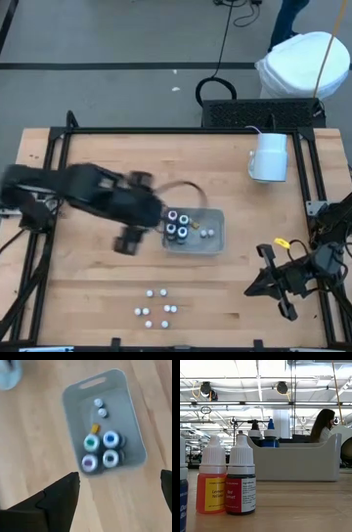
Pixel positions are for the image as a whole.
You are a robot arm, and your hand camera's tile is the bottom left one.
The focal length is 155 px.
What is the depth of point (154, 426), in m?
0.346
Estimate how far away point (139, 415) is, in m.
0.354
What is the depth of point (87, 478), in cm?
38.6
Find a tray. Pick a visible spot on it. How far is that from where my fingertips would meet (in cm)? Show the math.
Where the fingertips would meet: pixel (119, 474), depth ≈ 11.0 cm
Tray: pixel (130, 412), depth ≈ 35.7 cm
Forward = object depth - fingertip depth = 35.7 - 11.0 = 24.7 cm
Right of the fingertips ≈ 4.8 cm
Down from the fingertips ≈ -9.9 cm
Straight-line distance = √(forward² + right² + down²) = √(24.7² + 4.8² + (-9.9)²) = 27.0 cm
